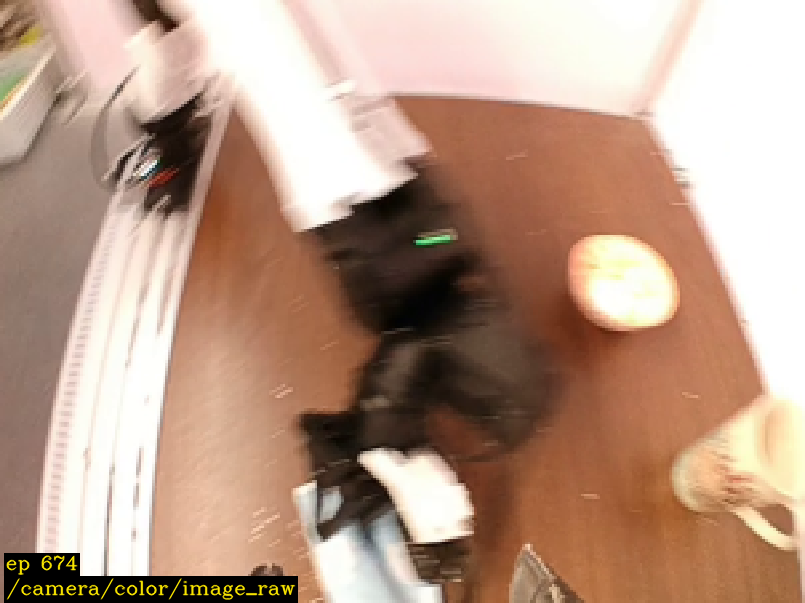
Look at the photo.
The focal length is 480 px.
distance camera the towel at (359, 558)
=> Roughly 35.2 cm.
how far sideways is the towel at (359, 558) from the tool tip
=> From here, 3.0 cm to the left.
